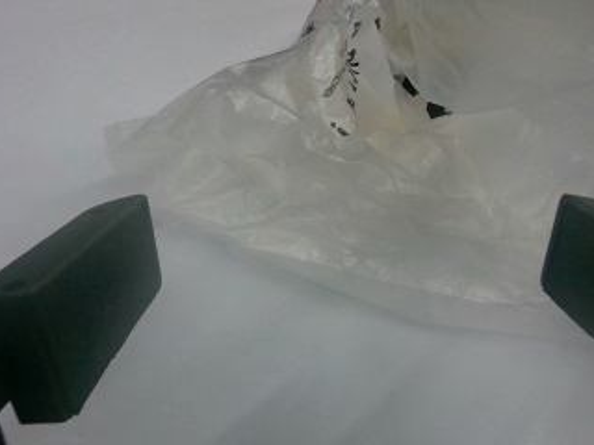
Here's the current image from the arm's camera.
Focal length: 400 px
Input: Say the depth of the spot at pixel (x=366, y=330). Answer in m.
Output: 0.152 meters.
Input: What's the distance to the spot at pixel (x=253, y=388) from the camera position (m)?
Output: 0.133 meters.
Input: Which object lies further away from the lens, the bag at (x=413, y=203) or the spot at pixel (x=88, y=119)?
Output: The spot at pixel (x=88, y=119).
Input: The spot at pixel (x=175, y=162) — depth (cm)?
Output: 19.0 centimeters.
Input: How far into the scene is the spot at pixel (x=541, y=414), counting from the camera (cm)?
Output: 13.6 centimeters.
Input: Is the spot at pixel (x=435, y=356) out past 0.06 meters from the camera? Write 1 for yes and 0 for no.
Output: 1
